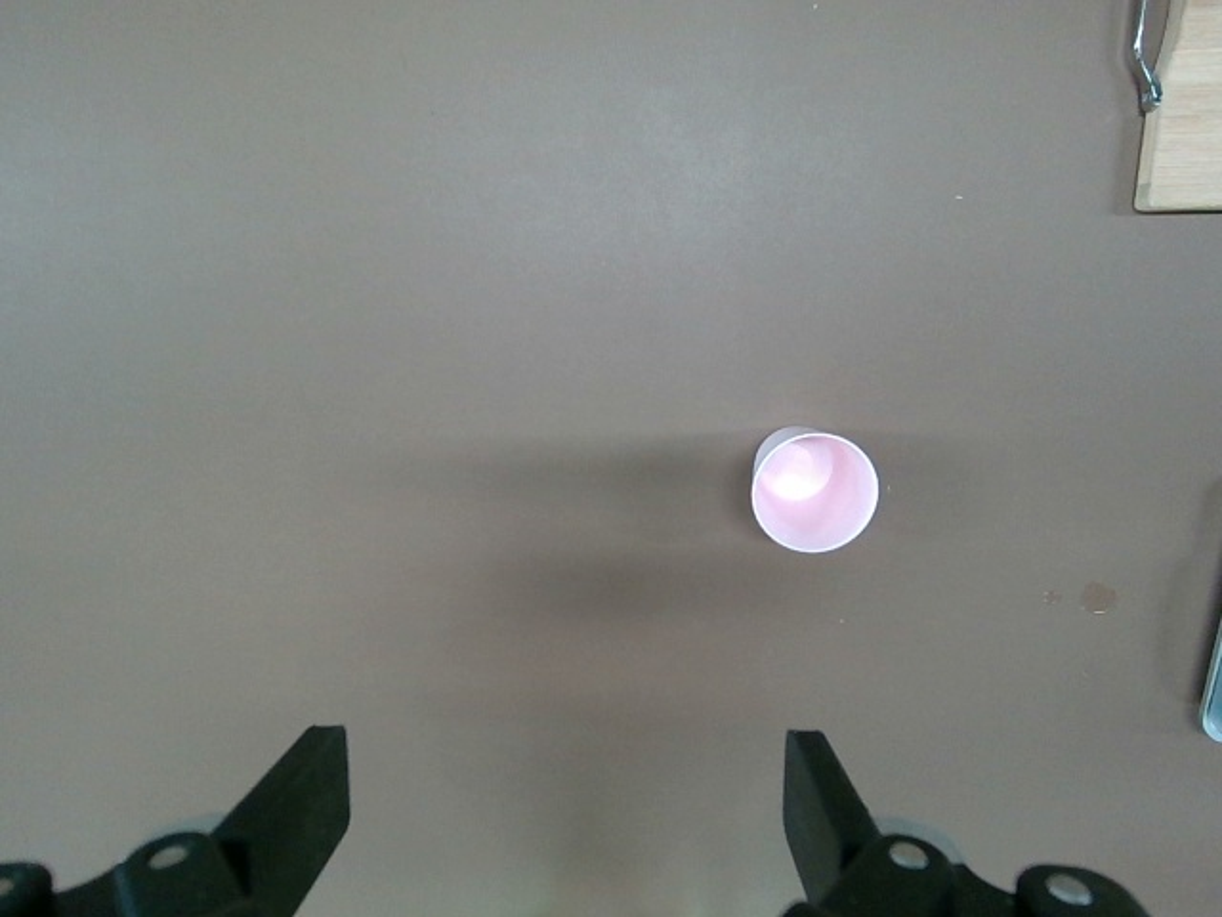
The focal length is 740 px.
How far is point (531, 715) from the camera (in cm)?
59.1
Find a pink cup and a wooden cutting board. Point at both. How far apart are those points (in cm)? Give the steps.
Pink cup: pixel (812, 482), depth ≈ 53.0 cm
Wooden cutting board: pixel (1180, 138), depth ≈ 46.6 cm
Gap across the image ≈ 30.9 cm
Depth gap = 53.0 - 46.6 = 6.4 cm
Straight-line distance = √(gap across the image² + depth gap²) = √(30.9² + 6.4²) = 31.6 cm
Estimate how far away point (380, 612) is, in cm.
57.9
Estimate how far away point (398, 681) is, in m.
0.591
